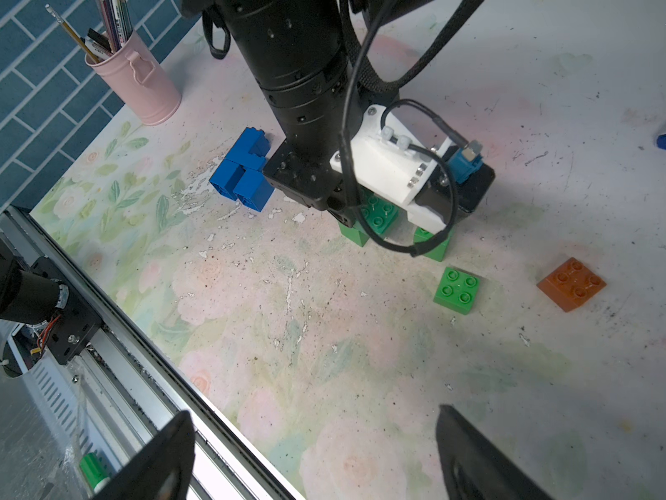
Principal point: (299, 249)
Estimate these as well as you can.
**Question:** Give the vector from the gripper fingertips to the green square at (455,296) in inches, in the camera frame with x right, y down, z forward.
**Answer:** 5.5, -0.7, 6.7

